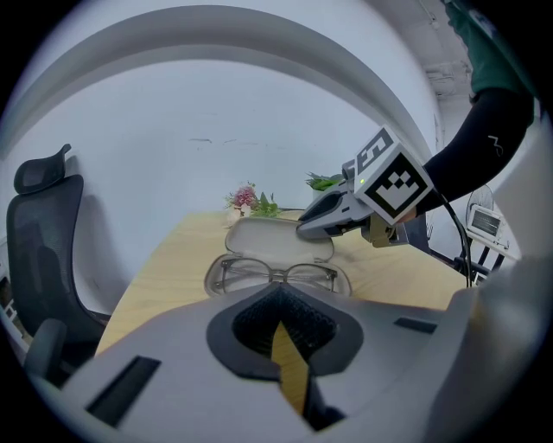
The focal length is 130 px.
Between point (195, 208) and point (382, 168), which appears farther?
point (195, 208)

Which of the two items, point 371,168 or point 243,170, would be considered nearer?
point 371,168

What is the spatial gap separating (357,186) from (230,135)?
44.8 cm

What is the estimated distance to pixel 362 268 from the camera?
0.20m

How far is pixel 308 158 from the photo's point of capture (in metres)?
0.52

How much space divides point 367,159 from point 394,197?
1.92 inches

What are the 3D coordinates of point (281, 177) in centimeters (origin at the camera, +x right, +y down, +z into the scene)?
(1.2, -16.6, 50.8)

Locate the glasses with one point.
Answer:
(275, 275)

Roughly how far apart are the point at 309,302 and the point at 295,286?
0.03 m

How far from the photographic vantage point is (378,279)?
174 mm

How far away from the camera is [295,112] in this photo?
0.44 m

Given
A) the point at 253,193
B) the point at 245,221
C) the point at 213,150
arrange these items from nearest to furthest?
1. the point at 245,221
2. the point at 253,193
3. the point at 213,150

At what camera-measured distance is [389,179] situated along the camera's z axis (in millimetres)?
92

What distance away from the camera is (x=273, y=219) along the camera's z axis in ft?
0.72

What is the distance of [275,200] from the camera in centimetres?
52.6

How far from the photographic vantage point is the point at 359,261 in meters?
0.22

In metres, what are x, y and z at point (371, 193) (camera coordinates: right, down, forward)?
(0.087, -0.024, 0.106)

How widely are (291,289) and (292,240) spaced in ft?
0.35
